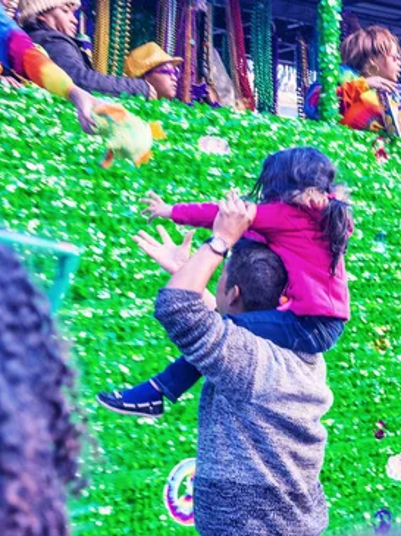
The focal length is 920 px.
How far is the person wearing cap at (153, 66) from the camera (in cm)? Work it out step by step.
Endpoints: (125, 56), (177, 87)
True size ≈ 31.5 cm
Apparent size = √((177 − 125)² + (87 − 56)²) = 61 px
Distance from the camera = focal length × true size / apparent size = 920 × 31.5 / 61 = 475.1 cm
